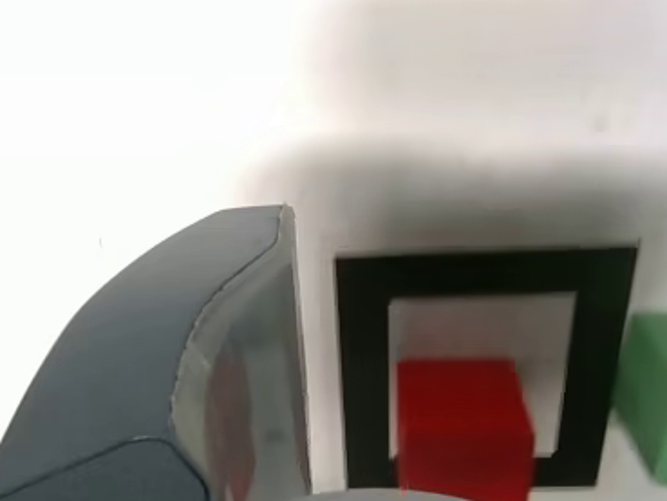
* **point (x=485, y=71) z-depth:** 0.21 m.
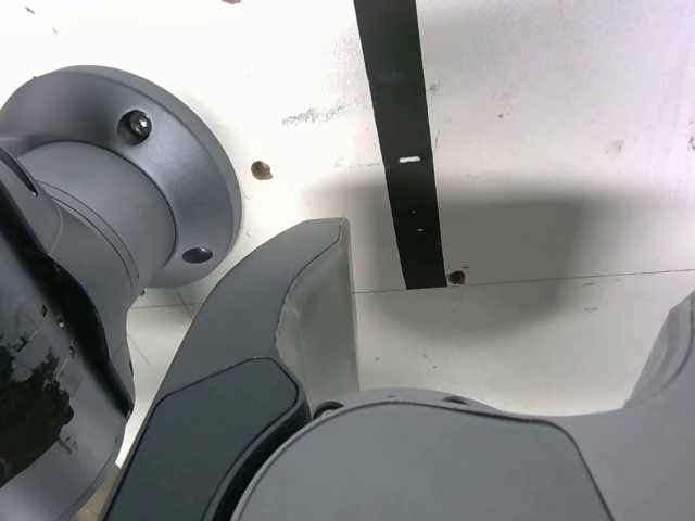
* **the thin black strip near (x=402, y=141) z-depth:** 0.17 m.
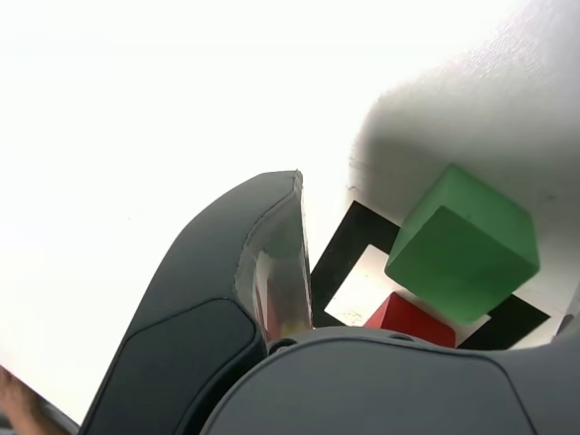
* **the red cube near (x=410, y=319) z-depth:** 0.20 m.
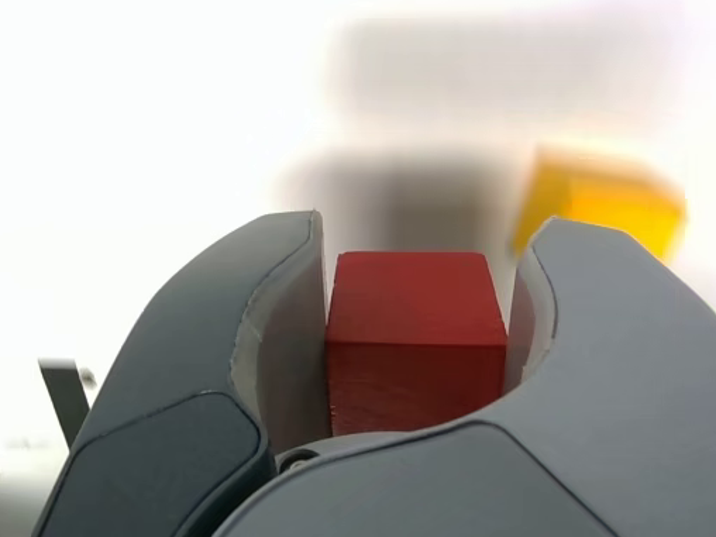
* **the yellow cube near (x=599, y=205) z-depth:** 0.23 m.
